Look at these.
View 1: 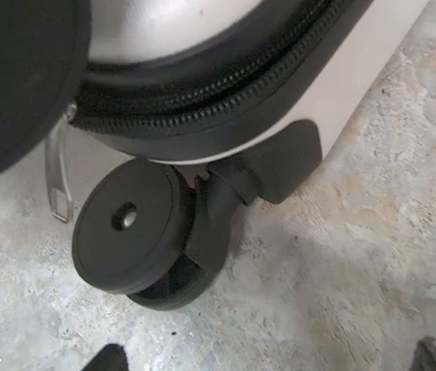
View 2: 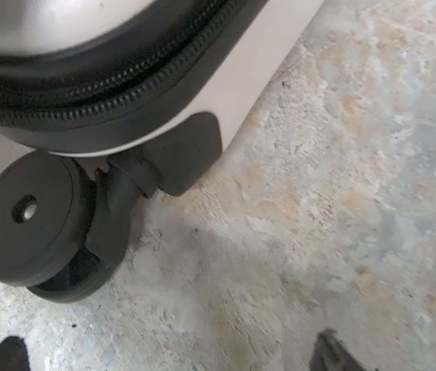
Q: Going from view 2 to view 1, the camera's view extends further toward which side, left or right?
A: left
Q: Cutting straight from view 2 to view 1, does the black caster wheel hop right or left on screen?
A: right
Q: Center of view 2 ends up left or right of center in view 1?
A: right
